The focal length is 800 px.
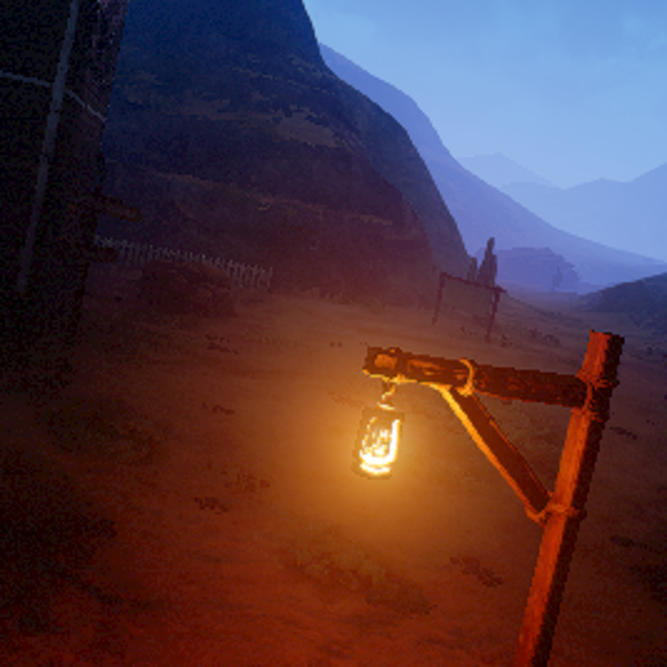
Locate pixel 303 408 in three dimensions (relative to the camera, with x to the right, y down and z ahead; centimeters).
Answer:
(-61, 140, 1568)

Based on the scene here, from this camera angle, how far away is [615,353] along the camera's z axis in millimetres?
5072

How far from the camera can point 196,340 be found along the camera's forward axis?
60.8 feet

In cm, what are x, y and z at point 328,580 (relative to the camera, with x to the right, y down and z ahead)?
(-7, 254, 863)

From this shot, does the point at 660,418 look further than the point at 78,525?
Yes

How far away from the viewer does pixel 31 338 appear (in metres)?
15.7

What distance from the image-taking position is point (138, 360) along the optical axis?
15753 millimetres

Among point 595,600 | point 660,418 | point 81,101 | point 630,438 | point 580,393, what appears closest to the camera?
point 580,393

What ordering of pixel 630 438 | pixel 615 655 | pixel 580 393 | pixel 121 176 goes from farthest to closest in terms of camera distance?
pixel 121 176 → pixel 630 438 → pixel 615 655 → pixel 580 393

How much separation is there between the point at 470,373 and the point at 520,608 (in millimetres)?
5321

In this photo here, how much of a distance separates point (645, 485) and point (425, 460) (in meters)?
4.75

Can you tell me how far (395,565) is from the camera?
9.52m

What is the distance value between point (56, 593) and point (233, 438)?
5711 mm

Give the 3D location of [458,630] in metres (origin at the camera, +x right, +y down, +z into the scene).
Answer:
(1.22, 2.91, 8.34)

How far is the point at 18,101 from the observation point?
14510 millimetres

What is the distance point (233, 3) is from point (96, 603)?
55.9 meters

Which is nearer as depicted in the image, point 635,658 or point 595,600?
point 635,658

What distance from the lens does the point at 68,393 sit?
13.0 meters

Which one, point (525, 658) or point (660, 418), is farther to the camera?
point (660, 418)

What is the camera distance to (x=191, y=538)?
895 centimetres

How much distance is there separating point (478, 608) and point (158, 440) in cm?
525

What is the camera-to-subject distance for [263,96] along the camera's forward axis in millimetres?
45049

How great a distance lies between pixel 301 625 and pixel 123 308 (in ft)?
49.9
